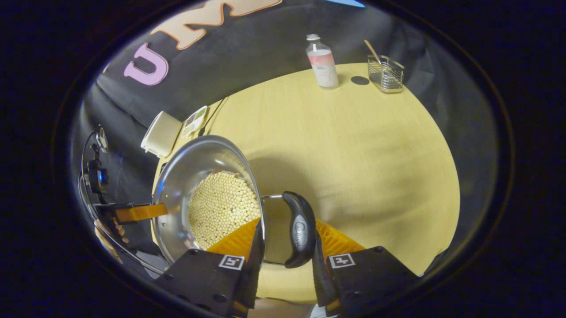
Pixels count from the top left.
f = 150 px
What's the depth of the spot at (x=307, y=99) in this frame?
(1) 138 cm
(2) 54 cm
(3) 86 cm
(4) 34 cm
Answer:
(4)
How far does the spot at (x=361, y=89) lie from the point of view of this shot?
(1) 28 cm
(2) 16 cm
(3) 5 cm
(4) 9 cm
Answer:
(1)
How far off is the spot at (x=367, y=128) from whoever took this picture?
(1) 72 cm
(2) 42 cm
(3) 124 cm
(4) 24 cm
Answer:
(4)
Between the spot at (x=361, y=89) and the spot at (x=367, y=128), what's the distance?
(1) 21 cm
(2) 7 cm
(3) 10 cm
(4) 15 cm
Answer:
(4)
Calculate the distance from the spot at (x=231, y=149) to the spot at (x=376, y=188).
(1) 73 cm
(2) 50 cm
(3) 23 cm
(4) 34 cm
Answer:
(3)
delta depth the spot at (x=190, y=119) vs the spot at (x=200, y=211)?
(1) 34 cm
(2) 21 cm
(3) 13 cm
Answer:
(1)
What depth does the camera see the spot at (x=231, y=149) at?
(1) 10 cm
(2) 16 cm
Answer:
(2)
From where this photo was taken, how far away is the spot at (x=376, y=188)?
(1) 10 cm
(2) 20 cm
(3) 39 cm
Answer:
(2)
